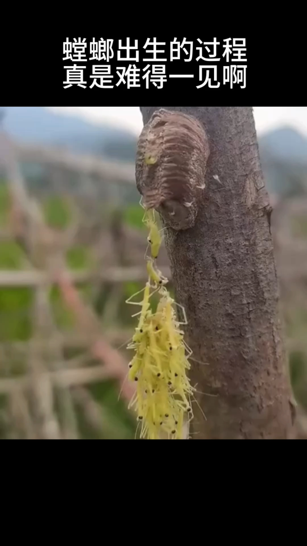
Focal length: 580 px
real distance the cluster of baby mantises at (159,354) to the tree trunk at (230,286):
2.2 centimetres
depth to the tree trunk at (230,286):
12.4 centimetres
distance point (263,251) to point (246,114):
3.0 centimetres
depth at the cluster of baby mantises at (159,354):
13.0 centimetres
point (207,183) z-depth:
11.9 centimetres
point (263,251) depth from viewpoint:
12.5 centimetres
